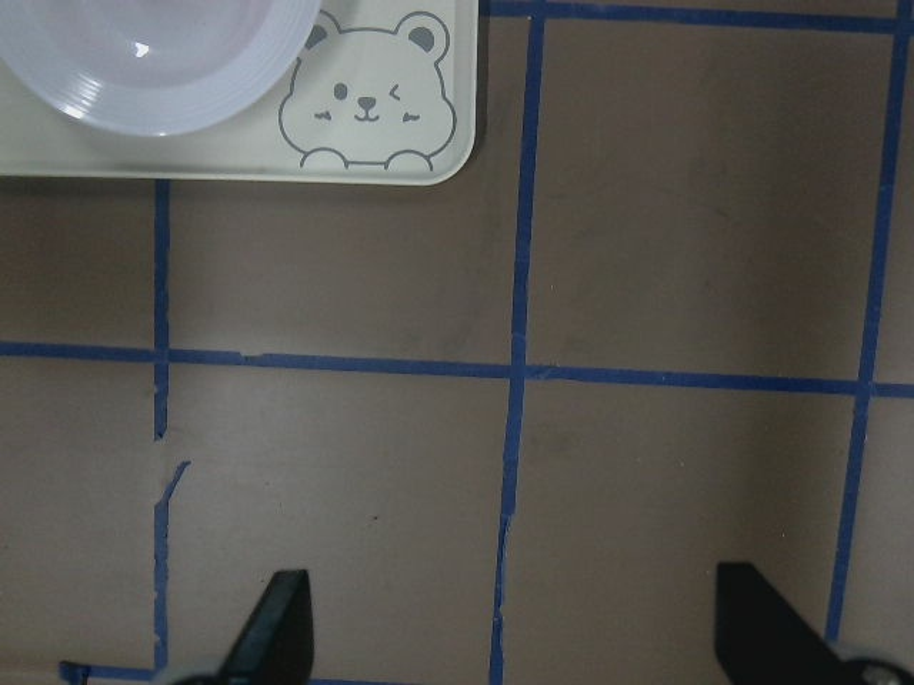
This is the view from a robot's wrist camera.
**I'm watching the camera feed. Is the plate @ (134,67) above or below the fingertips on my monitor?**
The plate @ (134,67) appears above the fingertips in the picture.

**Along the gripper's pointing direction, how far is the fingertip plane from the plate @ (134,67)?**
289 millimeters forward.

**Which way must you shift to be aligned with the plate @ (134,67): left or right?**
Easy: left.

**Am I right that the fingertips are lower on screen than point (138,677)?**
No.

